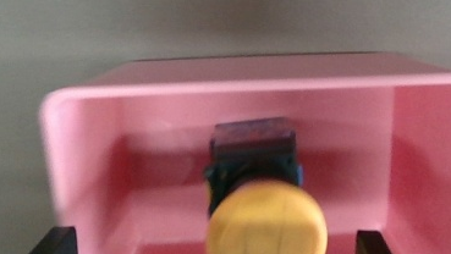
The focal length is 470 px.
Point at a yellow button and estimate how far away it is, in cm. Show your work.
Pixel: (267, 236)
Opposite edges: (207, 239), (326, 239)
Apparent size = 326 - 207 = 119 px
Physical size ≈ 3.9 cm
Depth = focal length × physical size / apparent size = 470 × 3.9 / 119 = 15.4 cm
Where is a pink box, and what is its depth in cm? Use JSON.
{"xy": [394, 130], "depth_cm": 22.8}
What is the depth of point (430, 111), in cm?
19.1
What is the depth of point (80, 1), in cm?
20.7
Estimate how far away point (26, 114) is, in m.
0.218
